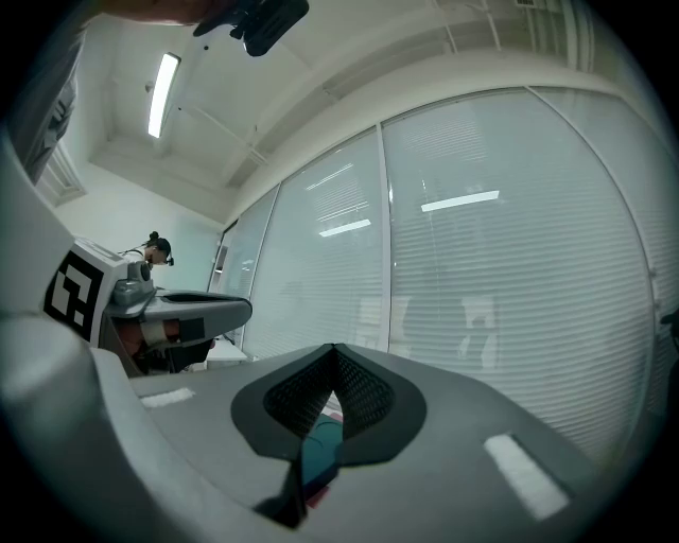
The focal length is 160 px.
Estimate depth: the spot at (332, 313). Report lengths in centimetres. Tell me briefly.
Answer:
Approximately 65.0 centimetres.
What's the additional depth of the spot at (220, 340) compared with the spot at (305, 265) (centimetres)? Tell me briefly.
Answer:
About 17.6 centimetres further away.
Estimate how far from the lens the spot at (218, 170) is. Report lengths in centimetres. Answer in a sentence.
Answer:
I'd say 226.8 centimetres.
